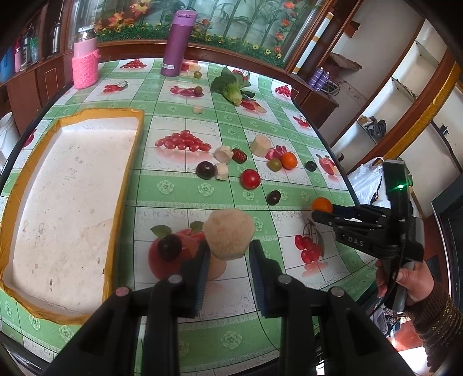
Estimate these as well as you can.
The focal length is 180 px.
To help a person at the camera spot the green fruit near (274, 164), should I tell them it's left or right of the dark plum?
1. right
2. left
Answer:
1
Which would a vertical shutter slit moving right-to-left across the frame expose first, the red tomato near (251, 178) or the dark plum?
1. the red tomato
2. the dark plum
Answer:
1
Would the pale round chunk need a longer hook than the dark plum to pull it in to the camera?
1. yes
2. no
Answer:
2
